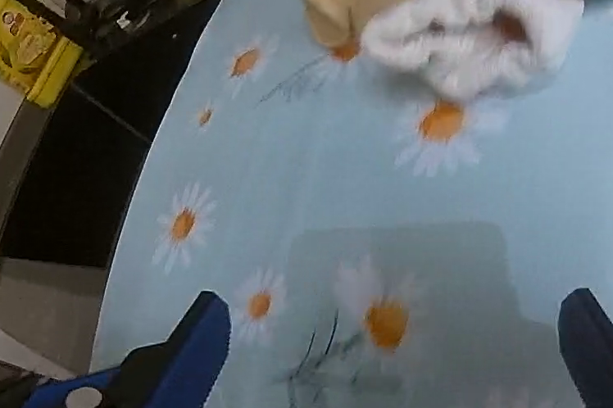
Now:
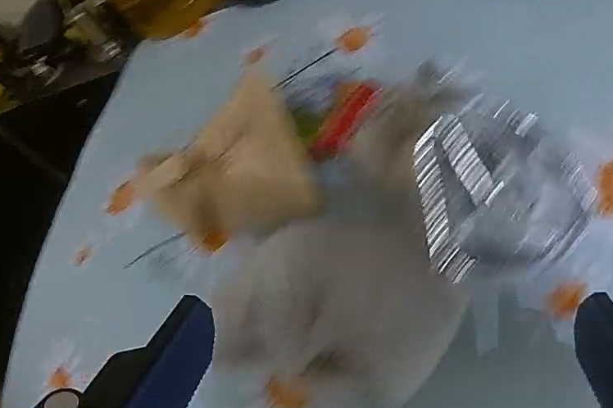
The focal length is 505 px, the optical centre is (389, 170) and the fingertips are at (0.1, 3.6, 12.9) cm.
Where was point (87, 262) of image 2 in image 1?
[211, 120]
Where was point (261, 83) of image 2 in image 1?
out of view
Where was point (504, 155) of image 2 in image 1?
out of view
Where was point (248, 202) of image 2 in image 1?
out of view
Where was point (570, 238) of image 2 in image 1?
out of view
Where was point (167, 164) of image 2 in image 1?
out of view
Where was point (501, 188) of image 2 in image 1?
out of view
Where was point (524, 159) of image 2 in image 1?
out of view
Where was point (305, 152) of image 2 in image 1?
out of view
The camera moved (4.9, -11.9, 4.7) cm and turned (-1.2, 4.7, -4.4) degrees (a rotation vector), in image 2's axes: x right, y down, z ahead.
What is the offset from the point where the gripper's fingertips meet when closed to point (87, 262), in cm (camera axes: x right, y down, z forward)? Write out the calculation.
Match in image 1: (211, 120)
Lens distortion: too large to triangulate
Estimated depth ≈ 29.2 cm
Right of the camera ≈ -20.4 cm
Down from the camera ≈ 6.2 cm
Offset = (right, down, depth) − fingertips = (-20.4, 6.2, 29.2) − (0.1, 3.6, 12.9) = (-20.5, 2.6, 16.3) cm
Would the fingertips close on that exact spot? no
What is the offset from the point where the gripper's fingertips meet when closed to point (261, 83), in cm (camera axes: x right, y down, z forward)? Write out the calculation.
Match in image 1: out of view, so can't triangulate
Estimated depth ≈ 21.5 cm
Right of the camera ≈ -5.7 cm
Down from the camera ≈ -3.8 cm
Offset = (right, down, depth) − fingertips = (-5.7, -3.8, 21.5) − (0.1, 3.6, 12.9) = (-5.8, -7.4, 8.6) cm
Would the fingertips close on that exact spot? no
